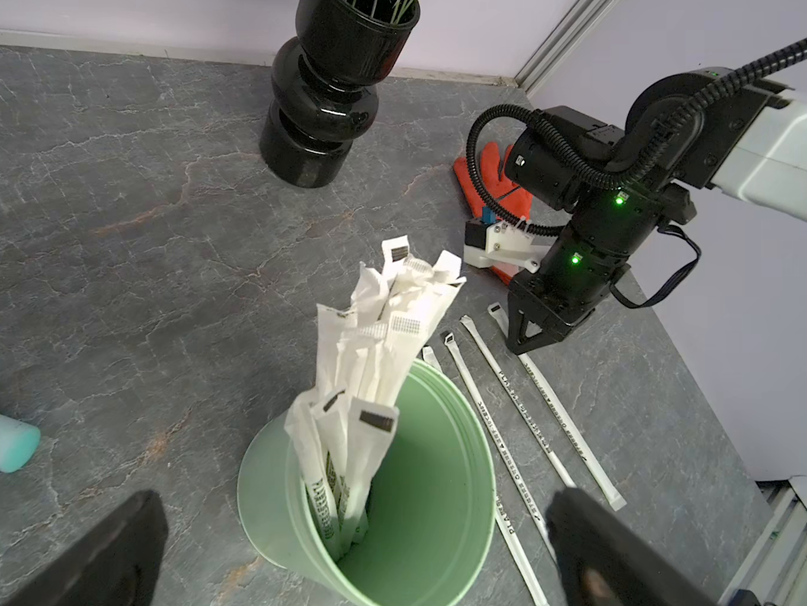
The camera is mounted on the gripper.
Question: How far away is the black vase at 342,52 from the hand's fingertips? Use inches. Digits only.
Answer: 11.6

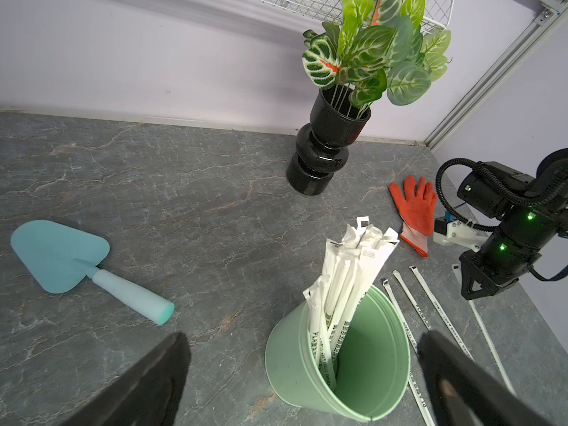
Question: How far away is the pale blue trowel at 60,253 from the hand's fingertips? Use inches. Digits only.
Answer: 14.0

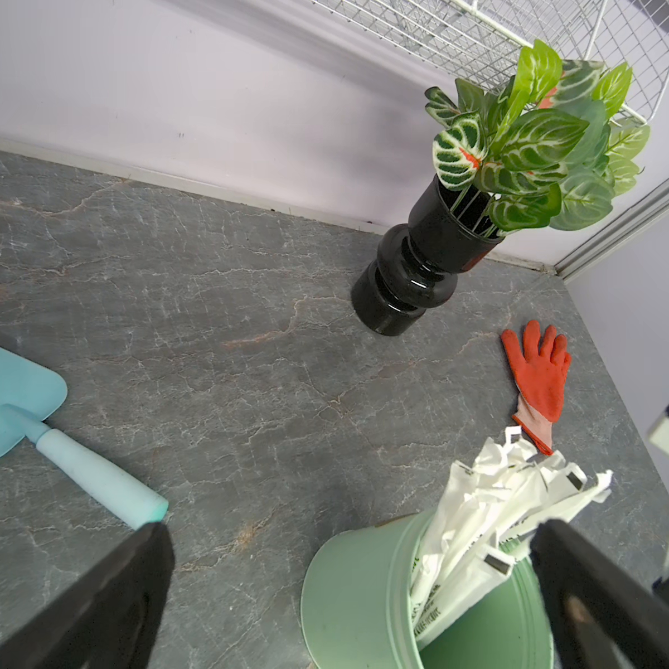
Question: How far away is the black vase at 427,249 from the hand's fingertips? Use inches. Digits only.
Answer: 12.4

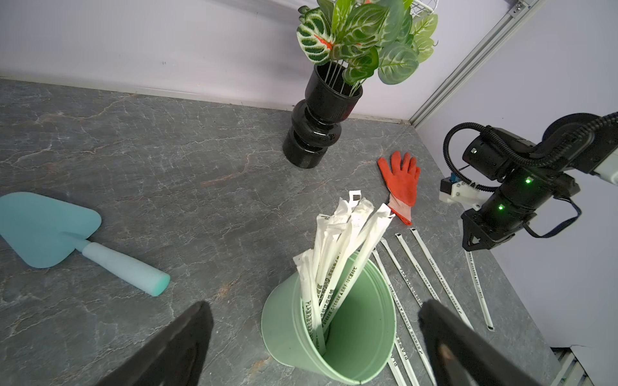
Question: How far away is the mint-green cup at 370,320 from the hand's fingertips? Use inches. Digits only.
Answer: 6.9

